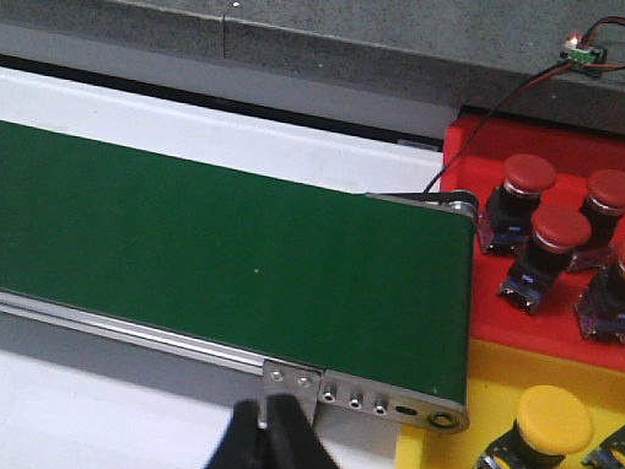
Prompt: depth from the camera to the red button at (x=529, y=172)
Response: 17.1 inches

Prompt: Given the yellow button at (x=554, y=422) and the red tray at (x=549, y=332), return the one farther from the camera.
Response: the red tray

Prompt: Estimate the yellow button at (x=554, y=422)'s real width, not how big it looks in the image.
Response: 1.4 inches

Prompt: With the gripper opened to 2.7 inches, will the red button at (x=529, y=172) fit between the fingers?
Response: yes

